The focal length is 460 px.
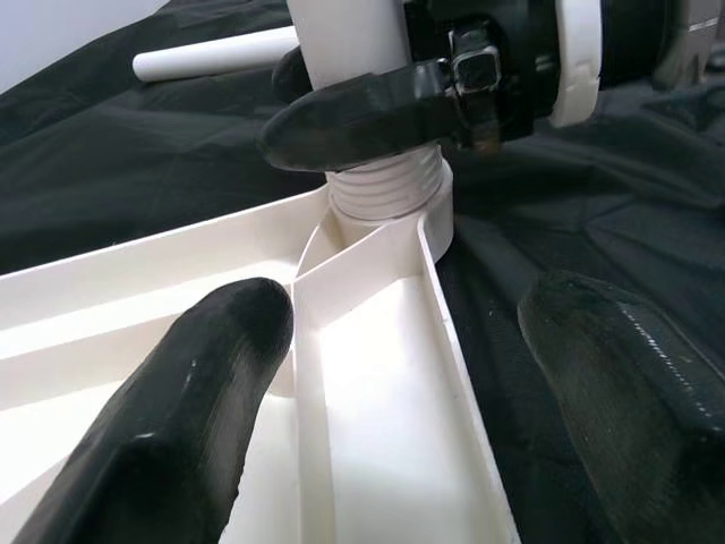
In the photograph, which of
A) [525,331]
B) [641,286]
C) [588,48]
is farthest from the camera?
[641,286]

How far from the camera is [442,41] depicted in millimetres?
141

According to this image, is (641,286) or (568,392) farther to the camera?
(641,286)

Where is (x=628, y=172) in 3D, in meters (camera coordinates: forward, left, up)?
(0.205, -0.117, 0.044)

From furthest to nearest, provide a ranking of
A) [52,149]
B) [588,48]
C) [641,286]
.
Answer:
[52,149] → [641,286] → [588,48]

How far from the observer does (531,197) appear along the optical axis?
0.683 feet

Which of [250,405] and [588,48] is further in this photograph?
[588,48]

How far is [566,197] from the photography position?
0.20 m

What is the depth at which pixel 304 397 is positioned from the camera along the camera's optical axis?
5.76 inches

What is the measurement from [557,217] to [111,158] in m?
0.28

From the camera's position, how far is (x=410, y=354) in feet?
0.53

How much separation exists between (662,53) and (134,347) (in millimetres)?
201

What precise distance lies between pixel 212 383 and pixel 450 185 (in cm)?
14.2

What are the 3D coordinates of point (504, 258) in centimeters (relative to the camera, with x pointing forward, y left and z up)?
(19.0, -5.7, 0.5)

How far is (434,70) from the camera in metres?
0.13

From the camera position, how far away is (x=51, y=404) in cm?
17.8

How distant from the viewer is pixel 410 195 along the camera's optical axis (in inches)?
6.77

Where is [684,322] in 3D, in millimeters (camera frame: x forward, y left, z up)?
(155, -108, -18)

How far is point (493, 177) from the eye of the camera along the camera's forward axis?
0.728 feet

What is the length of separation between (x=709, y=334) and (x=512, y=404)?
2.75 inches

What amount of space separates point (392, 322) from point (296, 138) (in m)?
0.07

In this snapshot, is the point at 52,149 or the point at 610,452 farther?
the point at 52,149

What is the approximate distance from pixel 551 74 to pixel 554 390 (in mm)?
93
